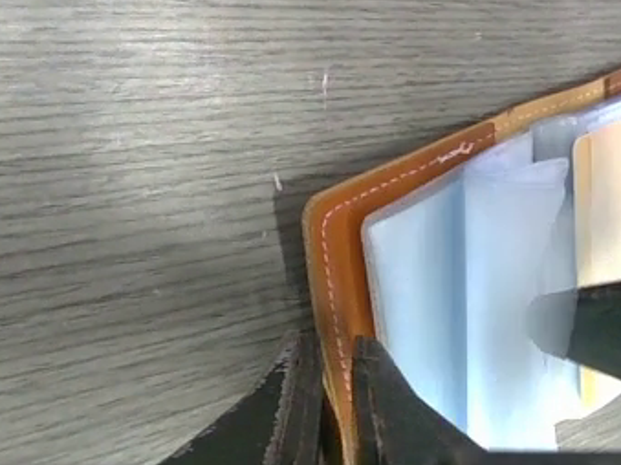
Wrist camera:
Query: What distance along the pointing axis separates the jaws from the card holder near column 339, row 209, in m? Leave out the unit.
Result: 0.022
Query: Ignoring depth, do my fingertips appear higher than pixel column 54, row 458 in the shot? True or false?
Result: true
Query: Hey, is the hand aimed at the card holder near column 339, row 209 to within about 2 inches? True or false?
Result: true
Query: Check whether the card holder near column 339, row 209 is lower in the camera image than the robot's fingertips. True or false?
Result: false
